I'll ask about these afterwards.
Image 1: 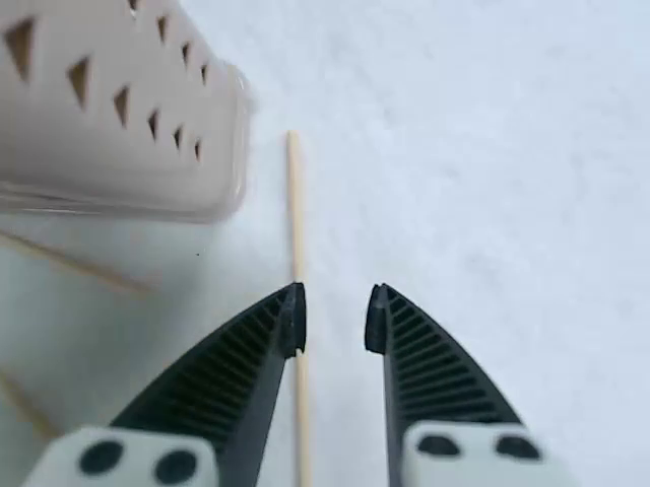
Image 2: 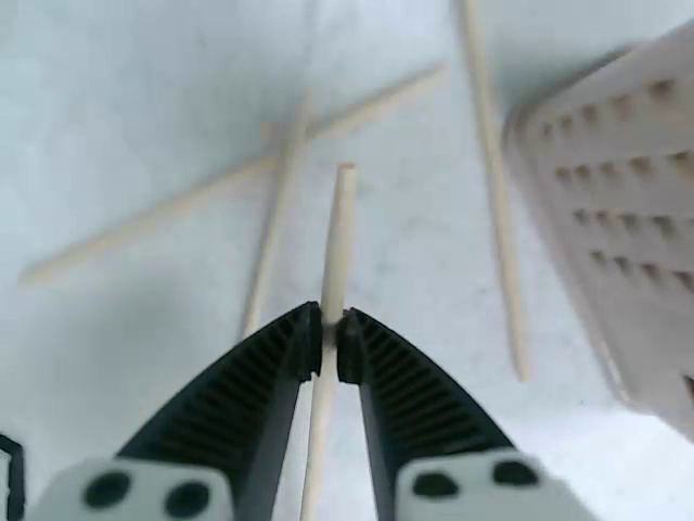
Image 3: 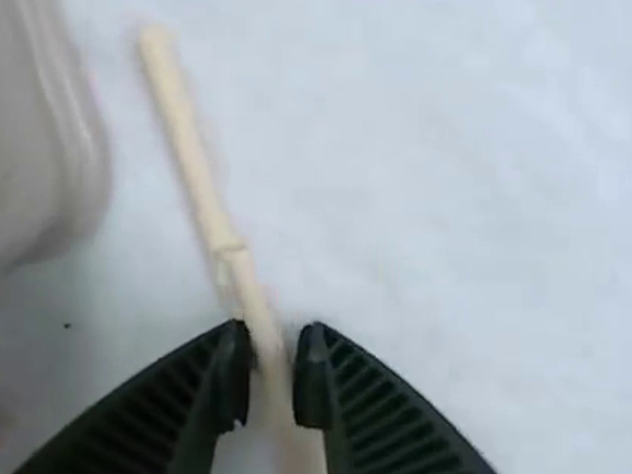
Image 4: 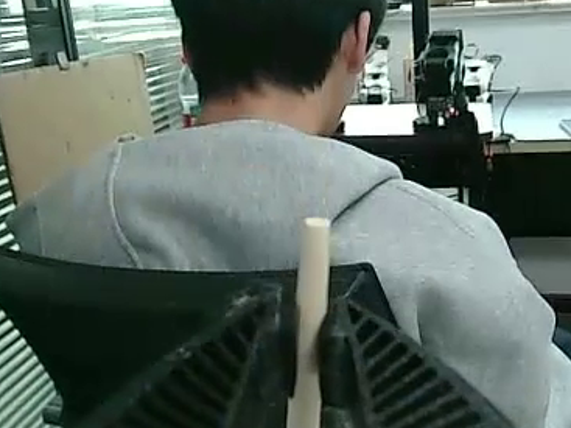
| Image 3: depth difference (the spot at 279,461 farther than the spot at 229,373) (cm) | 3 |
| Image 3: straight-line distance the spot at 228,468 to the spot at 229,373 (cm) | 4 |
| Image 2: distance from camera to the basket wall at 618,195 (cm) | 15 |
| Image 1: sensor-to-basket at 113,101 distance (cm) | 12 |
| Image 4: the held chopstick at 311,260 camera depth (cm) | 14 |
